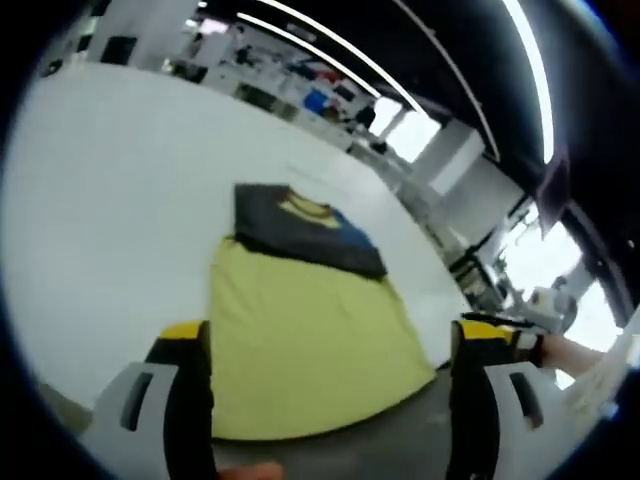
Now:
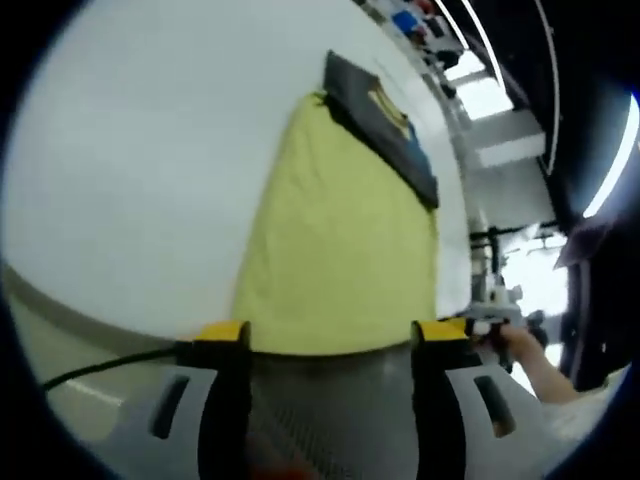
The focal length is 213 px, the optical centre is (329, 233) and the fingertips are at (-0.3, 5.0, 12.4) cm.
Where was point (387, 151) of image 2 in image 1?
[312, 253]
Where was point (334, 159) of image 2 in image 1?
[258, 285]
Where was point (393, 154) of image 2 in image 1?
[319, 252]
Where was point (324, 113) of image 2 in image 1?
[239, 249]
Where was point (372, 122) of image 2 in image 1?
[289, 235]
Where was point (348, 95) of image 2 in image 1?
[257, 223]
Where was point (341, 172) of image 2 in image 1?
[267, 293]
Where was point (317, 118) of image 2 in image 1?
[233, 256]
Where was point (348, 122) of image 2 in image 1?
[264, 248]
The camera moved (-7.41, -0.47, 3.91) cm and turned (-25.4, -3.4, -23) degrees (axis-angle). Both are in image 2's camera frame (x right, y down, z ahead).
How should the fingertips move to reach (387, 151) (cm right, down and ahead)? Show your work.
Same point in image 1: (312, 253)
Lens distortion: too large to triangulate
Estimated depth ≈ 28.5 cm
Right of the camera ≈ 8.5 cm
Down from the camera ≈ -11.9 cm
Offset = (right, down, depth) − fingertips = (8.5, -11.9, 28.5) − (-0.3, 5.0, 12.4) = (8.8, -16.9, 16.1) cm
If I closed now, would that point be between the fingertips? no
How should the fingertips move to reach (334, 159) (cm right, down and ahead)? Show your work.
Same point in image 1: (258, 285)
Lens distortion: too large to triangulate
Estimated depth ≈ 20.6 cm
Right of the camera ≈ 0.6 cm
Down from the camera ≈ -7.5 cm
Offset = (right, down, depth) − fingertips = (0.6, -7.5, 20.6) − (-0.3, 5.0, 12.4) = (0.9, -12.5, 8.2) cm
If I closed now, would that point be between the fingertips? no
